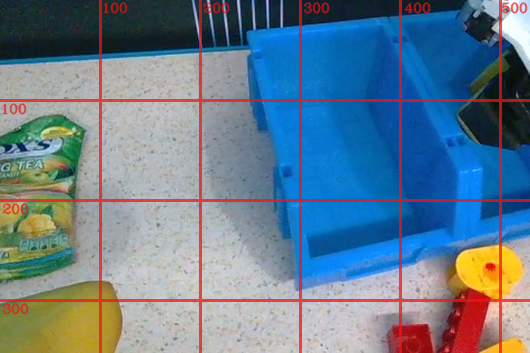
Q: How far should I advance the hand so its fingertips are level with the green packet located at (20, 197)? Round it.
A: Something like 0.26 metres.
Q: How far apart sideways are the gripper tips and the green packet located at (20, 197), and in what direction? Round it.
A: Around 0.29 metres left.
